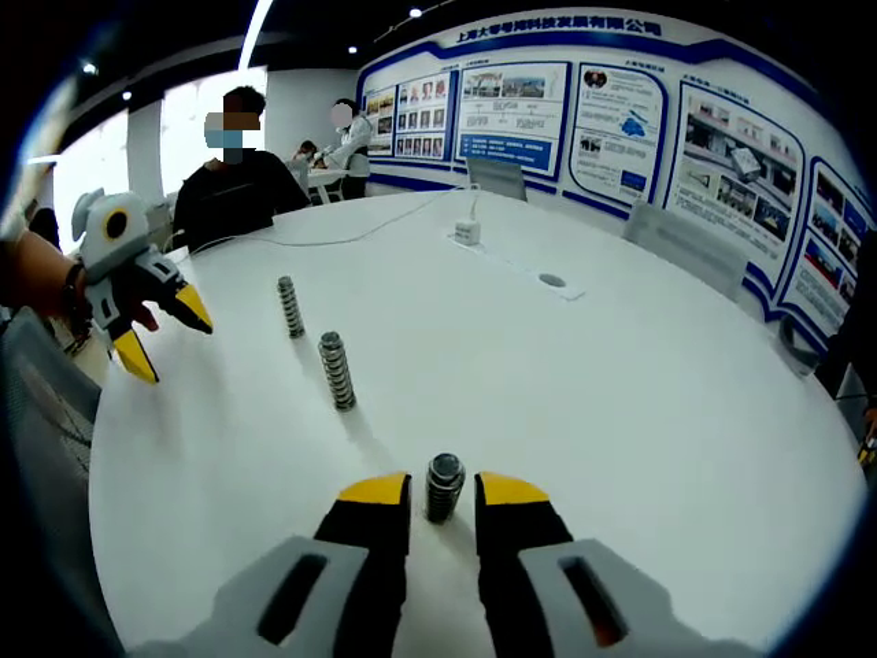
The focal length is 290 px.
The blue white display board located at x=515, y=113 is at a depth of 178.3 cm.
